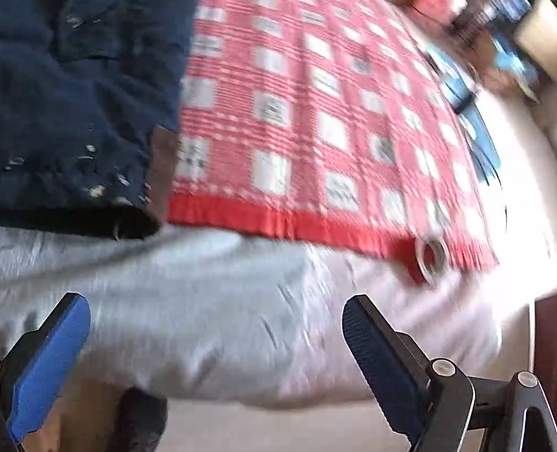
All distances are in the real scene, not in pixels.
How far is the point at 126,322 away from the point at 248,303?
95mm

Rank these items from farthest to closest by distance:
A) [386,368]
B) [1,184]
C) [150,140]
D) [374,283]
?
[374,283] > [150,140] > [1,184] > [386,368]

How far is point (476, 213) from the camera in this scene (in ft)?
1.467

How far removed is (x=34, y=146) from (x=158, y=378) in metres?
0.199

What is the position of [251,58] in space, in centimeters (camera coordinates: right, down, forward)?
(-2.7, -19.8, 35.8)

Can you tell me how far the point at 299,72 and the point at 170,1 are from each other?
0.181m

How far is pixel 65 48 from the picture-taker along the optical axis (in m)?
0.228

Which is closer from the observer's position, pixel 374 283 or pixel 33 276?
pixel 33 276

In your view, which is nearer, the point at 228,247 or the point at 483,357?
the point at 228,247

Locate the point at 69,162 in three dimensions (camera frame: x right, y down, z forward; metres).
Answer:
(-0.140, -0.042, 0.189)

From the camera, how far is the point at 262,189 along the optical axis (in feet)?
0.972

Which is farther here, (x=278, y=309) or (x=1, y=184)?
(x=278, y=309)

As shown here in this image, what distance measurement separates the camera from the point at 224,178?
0.283 metres

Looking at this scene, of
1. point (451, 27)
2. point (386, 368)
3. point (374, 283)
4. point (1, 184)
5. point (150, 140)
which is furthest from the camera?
point (451, 27)

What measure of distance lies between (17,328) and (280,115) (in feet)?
1.033

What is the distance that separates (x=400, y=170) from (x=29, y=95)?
40.7 centimetres

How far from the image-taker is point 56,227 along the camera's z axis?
19.3cm

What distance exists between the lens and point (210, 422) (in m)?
0.651

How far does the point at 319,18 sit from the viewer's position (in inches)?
18.85

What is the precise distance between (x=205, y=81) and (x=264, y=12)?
0.203 metres

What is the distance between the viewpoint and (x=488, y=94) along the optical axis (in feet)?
6.222

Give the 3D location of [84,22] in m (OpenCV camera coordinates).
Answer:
(-0.190, -0.206, 0.246)

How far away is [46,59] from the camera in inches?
8.42
